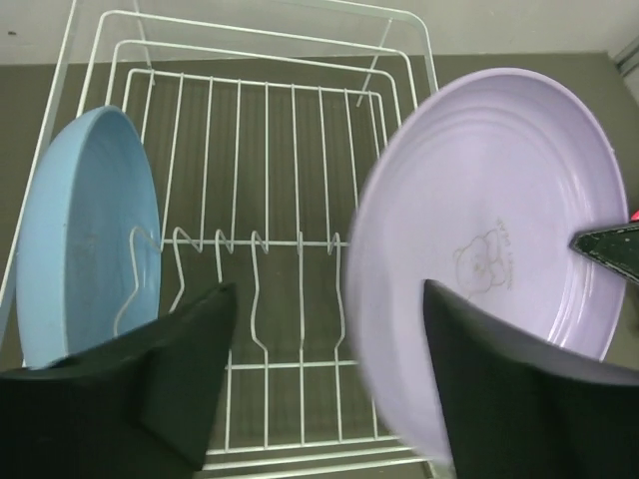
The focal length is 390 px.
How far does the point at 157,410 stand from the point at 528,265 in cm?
22.2

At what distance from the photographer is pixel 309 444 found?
1.062 feet

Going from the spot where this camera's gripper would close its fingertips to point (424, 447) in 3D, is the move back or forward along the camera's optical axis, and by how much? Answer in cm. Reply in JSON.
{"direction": "forward", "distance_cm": 2.3}

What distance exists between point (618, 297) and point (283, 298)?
25.5cm

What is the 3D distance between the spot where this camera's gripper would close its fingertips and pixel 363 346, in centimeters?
3.2

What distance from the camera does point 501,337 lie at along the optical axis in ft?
0.29

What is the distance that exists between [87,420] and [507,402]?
75 mm

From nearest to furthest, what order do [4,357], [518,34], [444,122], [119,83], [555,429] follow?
[555,429] → [444,122] → [4,357] → [119,83] → [518,34]

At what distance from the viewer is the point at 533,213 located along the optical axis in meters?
0.23

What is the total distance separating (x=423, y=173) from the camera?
18.9 cm

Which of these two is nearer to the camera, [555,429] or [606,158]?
[555,429]

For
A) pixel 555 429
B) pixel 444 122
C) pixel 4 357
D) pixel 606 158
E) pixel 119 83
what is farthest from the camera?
pixel 119 83

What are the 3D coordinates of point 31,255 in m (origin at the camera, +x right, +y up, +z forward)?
(-0.123, -0.007, 0.161)

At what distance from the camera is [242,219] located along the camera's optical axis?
38.6 centimetres

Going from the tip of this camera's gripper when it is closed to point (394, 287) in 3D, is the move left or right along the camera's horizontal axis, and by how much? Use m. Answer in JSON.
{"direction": "right", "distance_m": 0.032}

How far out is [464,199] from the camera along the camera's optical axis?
208mm

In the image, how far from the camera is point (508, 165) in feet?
0.72

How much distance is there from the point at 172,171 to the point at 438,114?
29.2 centimetres

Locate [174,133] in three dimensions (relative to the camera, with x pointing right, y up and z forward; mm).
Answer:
(-156, 111, 403)

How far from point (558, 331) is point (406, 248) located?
125 millimetres

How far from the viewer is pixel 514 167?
0.22 m

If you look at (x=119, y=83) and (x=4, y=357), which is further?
(x=119, y=83)

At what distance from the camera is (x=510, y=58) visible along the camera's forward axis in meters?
0.56

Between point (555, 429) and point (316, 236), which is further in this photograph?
point (316, 236)

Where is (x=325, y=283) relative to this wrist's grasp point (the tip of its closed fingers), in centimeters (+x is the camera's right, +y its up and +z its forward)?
(0.0, -2.4, 23.2)

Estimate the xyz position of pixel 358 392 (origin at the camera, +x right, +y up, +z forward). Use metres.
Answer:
(0.031, -0.137, 0.350)

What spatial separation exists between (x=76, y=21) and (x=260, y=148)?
0.21 metres
